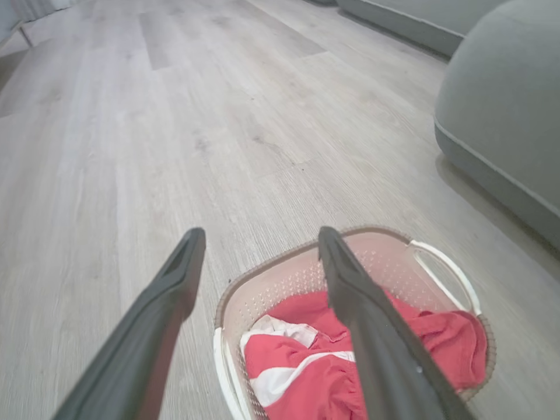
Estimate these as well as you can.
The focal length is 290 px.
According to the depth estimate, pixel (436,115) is 621 mm from the camera.
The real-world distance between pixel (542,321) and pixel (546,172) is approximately 245 mm.
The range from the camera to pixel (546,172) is 451 mm.
